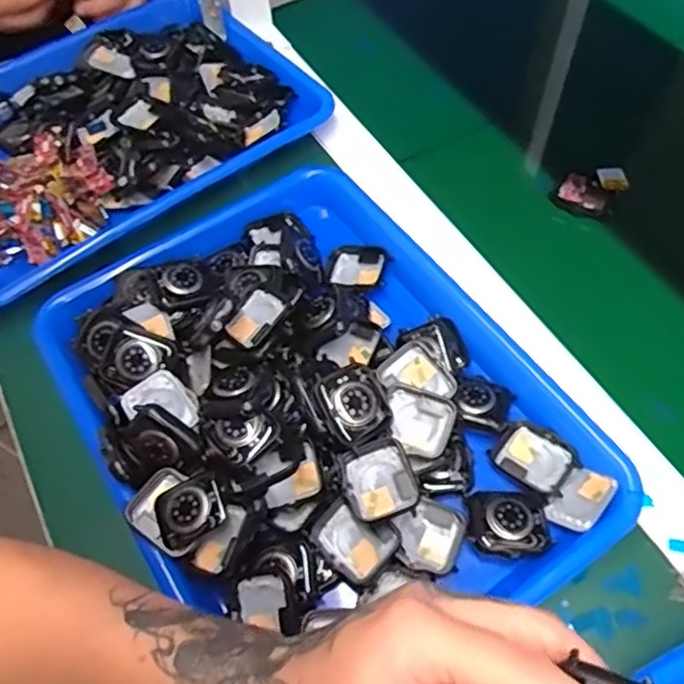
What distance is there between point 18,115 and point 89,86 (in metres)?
0.07

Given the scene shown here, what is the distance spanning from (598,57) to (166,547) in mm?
1303

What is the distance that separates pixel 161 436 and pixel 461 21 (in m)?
0.70

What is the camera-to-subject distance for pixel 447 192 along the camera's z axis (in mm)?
551

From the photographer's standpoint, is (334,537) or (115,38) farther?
(115,38)

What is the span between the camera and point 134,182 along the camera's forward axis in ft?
1.63

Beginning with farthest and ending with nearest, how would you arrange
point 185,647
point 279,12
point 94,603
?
1. point 279,12
2. point 94,603
3. point 185,647

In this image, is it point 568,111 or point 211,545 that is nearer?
point 211,545

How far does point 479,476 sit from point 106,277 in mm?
285

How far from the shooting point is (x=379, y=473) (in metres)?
0.36

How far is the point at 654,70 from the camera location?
1315 mm

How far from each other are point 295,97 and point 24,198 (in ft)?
0.78

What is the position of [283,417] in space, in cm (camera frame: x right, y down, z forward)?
(-3.4, 4.4, 37.6)

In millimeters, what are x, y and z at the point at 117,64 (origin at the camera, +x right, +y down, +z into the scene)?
(-189, -233, 542)

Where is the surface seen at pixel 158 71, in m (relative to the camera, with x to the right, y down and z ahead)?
(-0.154, -0.227, 0.542)

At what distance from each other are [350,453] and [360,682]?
6.06 inches

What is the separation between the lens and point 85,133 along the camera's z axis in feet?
1.73

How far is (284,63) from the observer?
0.58 metres

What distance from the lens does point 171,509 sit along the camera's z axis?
1.149ft

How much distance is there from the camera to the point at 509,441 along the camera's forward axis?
392 mm

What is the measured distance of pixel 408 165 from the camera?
21.62 inches

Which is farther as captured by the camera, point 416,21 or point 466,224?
point 416,21

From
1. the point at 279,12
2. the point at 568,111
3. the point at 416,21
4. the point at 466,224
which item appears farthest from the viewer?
the point at 568,111
